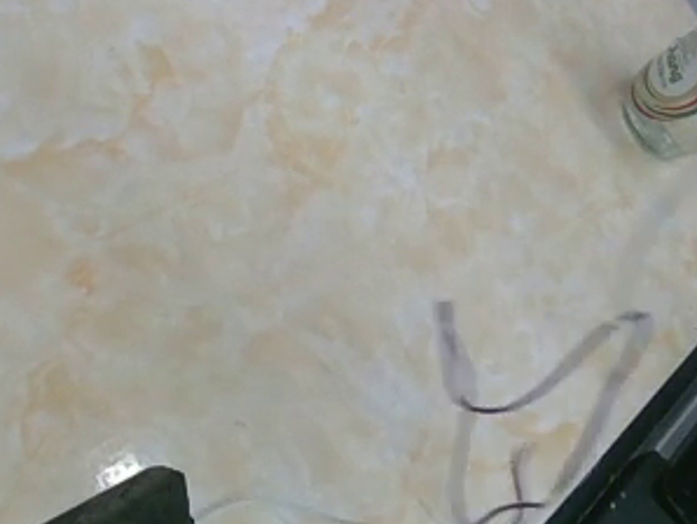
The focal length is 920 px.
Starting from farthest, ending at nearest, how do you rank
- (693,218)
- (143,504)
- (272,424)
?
(693,218) → (272,424) → (143,504)

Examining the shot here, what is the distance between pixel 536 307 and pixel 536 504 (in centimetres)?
10.8

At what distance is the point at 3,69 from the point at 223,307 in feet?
0.422

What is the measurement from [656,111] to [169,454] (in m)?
0.368

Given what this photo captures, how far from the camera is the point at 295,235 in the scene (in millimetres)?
426

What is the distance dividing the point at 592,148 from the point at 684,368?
14.5 centimetres

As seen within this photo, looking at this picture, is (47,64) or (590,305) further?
(590,305)

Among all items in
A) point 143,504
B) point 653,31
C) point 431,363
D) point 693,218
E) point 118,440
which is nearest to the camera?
point 143,504

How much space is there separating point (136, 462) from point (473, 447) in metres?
0.158

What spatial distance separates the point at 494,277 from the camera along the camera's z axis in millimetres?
475

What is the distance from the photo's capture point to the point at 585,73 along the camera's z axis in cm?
58.6

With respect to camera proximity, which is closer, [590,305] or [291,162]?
[291,162]

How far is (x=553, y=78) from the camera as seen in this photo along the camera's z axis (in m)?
0.567

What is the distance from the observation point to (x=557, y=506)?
0.432m

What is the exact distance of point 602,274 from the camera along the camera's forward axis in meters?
0.516

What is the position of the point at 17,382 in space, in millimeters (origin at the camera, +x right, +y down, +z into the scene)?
(-119, 44, 341)

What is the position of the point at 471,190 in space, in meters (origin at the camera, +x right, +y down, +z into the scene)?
(0.066, -0.037, 0.492)

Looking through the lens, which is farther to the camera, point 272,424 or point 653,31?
point 653,31

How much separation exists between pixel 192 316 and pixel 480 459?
0.149 meters

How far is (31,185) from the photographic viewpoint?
0.377 meters

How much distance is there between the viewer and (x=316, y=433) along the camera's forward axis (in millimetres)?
388

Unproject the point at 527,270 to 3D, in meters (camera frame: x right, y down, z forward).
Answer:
(0.097, 0.005, 0.489)

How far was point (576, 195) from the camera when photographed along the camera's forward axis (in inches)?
20.97
